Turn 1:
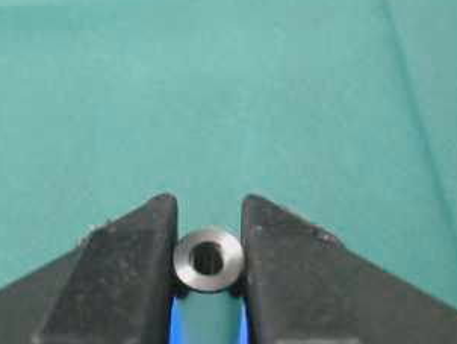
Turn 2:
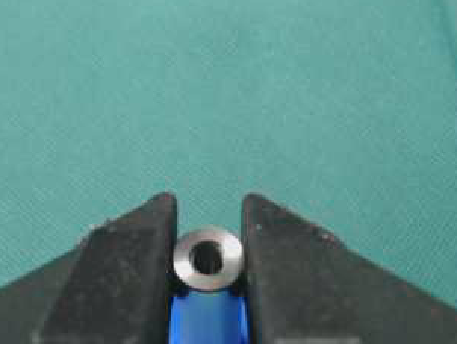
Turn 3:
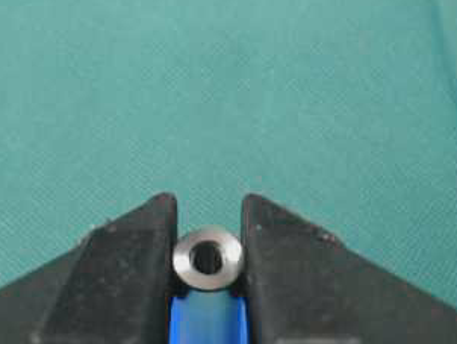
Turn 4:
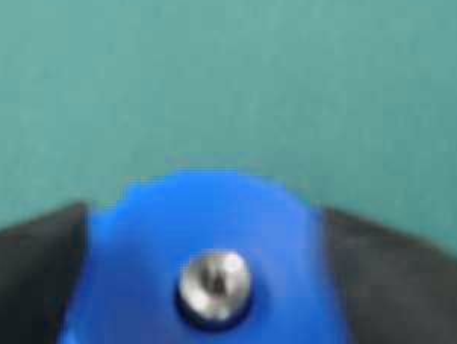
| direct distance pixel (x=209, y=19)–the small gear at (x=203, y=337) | 10.8 cm |
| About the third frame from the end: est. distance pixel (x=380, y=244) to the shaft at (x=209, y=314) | 11.0 cm |
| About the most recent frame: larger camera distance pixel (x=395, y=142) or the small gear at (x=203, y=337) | Pixel (x=395, y=142) |
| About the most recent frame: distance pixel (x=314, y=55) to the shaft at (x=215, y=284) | 9.6 cm |
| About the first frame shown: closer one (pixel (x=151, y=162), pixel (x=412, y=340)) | Pixel (x=412, y=340) |
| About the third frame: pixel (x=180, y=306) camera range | 15.0 cm |
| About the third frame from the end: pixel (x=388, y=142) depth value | 26.6 cm |
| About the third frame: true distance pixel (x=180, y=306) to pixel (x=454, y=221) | 13.2 cm |
